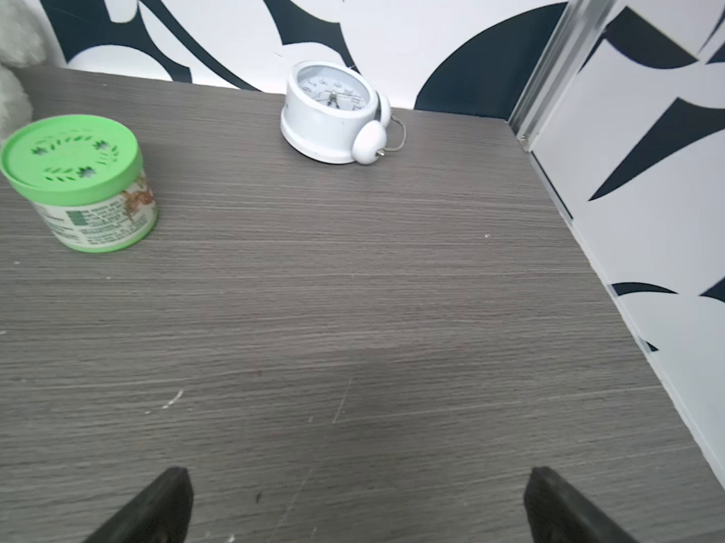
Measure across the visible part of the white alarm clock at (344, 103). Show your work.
Actual span ≈ 9.1 cm
Endpoints: (332, 163), (352, 70)
Apparent span = √((352 - 332)² + (163 - 70)²) = 95 px
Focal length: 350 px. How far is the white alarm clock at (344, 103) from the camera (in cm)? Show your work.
Distance from the camera = focal length · actual span / apparent span = 350 · 9.1 / 95 = 33.5 cm
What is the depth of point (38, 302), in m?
0.21
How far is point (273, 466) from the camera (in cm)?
18.3
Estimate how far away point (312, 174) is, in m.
0.32
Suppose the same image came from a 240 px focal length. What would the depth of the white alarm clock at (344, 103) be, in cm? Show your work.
Distance from the camera = focal length · actual span / apparent span = 240 · 9.1 / 95 = 23.0 cm
